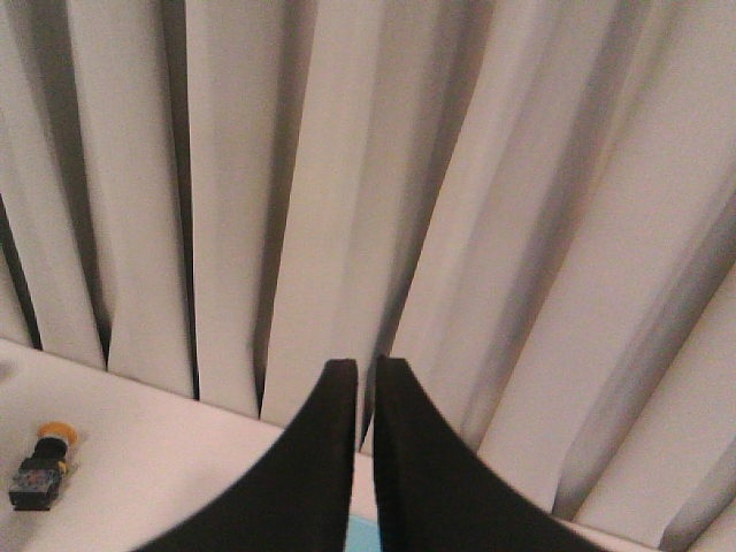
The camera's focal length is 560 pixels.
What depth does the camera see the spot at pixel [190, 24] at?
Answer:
42.0 cm.
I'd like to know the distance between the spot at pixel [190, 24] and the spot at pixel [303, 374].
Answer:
35.5 cm.
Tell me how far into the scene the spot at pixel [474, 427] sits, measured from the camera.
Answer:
62.4 cm.
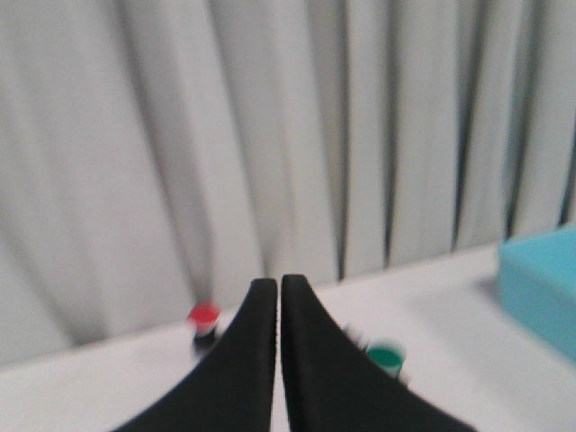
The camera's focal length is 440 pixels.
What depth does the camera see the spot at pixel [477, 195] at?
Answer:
71.8 cm.
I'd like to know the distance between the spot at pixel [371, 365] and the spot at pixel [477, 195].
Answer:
70.9 cm.
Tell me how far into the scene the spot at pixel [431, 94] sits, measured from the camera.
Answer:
61.1 cm.
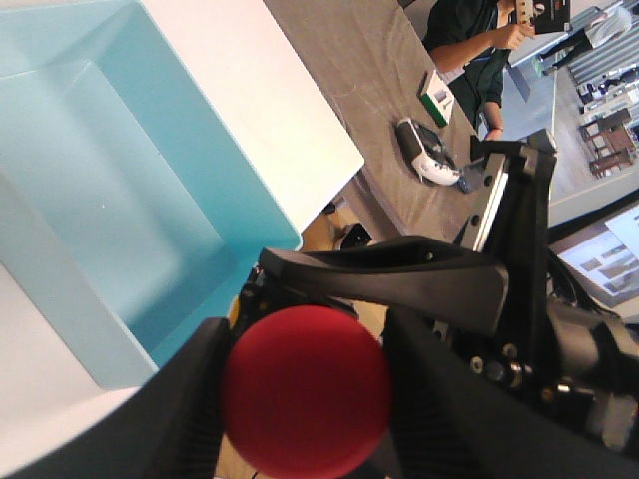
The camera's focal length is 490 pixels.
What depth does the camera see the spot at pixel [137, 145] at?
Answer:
57.3 cm.
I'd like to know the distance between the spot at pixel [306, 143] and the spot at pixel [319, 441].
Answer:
76.8 cm.
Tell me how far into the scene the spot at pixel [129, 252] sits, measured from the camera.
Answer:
51.4 cm.
